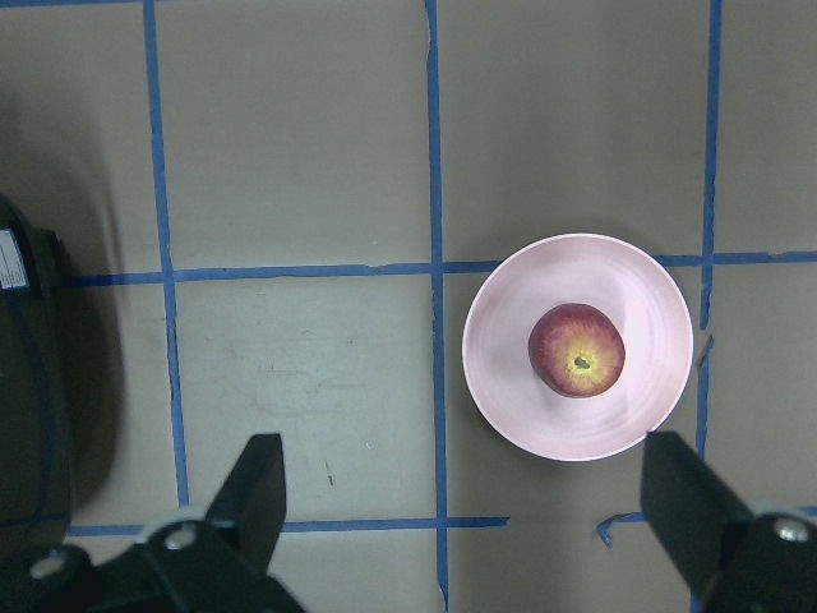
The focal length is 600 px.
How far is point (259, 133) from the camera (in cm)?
51.0
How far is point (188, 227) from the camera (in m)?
0.52
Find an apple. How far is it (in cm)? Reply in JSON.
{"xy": [575, 344], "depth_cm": 46.1}
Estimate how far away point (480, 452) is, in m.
0.55
